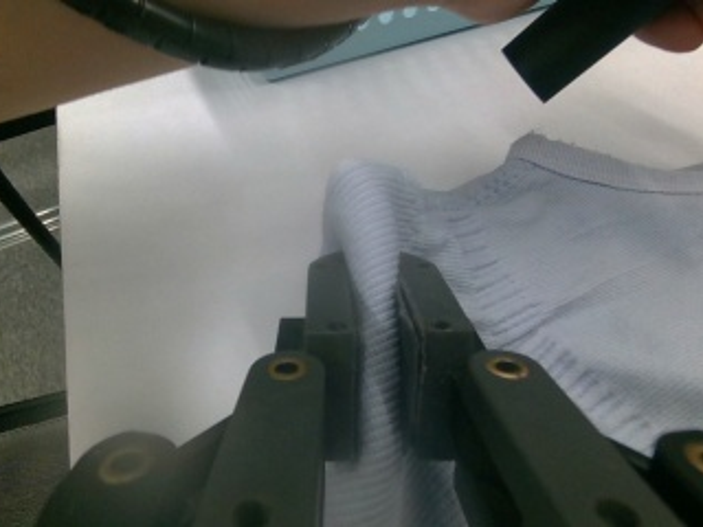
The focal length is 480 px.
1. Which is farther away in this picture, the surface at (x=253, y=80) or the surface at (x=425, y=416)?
the surface at (x=253, y=80)
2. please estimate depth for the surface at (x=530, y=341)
13.3 cm
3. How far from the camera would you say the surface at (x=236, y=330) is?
17.0 cm
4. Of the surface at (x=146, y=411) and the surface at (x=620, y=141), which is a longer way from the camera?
the surface at (x=620, y=141)
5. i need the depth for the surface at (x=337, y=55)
27.0 cm
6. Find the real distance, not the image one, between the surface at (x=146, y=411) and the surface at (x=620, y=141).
22.8 cm
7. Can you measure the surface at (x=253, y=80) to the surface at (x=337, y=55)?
5.0 cm
